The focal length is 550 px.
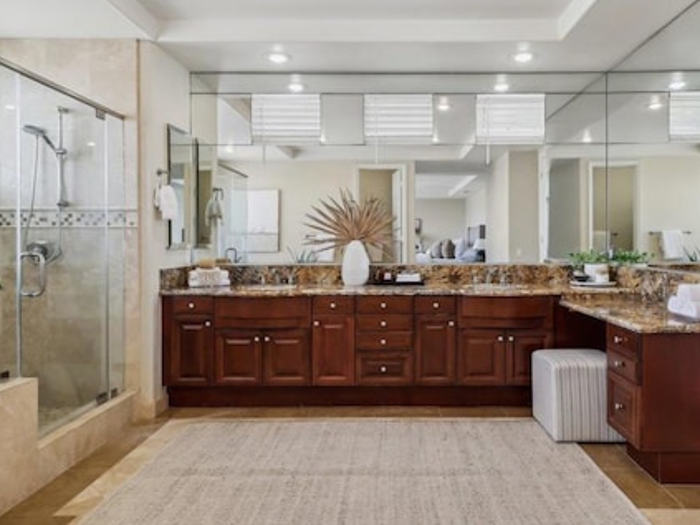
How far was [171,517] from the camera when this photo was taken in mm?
2403

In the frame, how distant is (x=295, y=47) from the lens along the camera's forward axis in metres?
3.86

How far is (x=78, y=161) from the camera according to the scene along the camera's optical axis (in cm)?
373

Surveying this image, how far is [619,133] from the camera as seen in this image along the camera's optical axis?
405 centimetres

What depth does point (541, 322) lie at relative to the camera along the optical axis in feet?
12.5

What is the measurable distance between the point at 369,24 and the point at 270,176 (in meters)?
1.47

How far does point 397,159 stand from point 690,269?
7.54 feet

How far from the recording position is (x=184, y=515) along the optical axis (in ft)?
7.92

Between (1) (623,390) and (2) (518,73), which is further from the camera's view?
(2) (518,73)

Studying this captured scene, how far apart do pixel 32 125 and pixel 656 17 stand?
12.8ft

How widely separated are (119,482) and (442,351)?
2.17 m

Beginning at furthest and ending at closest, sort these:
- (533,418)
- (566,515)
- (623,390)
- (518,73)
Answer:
1. (518,73)
2. (533,418)
3. (623,390)
4. (566,515)

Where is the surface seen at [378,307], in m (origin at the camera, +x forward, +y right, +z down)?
(3.92, 0.21, 0.32)

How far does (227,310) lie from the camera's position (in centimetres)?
397

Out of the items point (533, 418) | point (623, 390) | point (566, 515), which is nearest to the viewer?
point (566, 515)

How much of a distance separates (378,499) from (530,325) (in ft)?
6.10

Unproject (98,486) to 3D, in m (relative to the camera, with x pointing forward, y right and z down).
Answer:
(2.79, -1.24, 1.11)

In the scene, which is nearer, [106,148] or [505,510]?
[505,510]

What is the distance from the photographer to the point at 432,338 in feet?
12.8

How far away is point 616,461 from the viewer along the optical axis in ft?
9.55

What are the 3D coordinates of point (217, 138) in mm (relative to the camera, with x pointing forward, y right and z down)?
(4569, -1078, -1022)

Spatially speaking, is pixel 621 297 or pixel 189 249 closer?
pixel 621 297

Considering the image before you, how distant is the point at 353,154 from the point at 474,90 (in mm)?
1139
